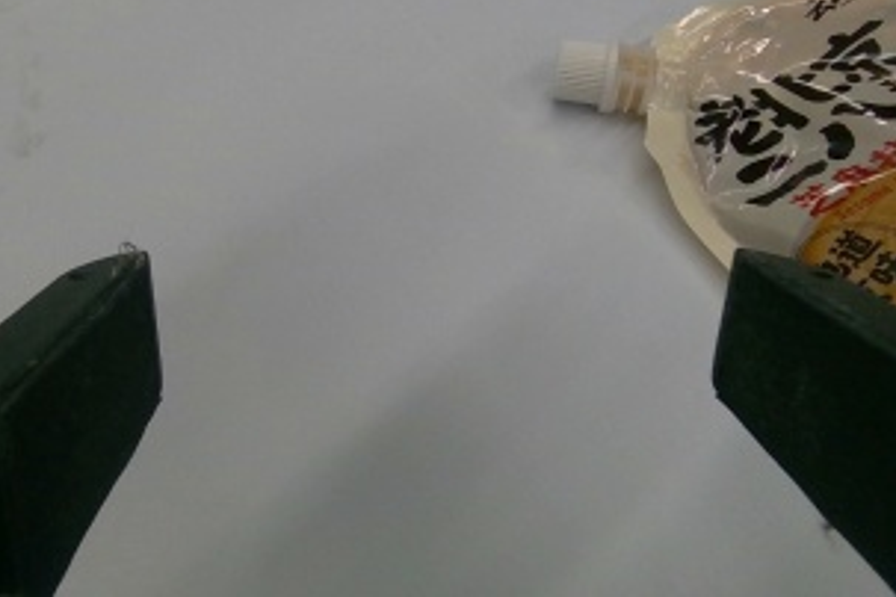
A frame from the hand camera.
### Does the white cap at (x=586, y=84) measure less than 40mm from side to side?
yes

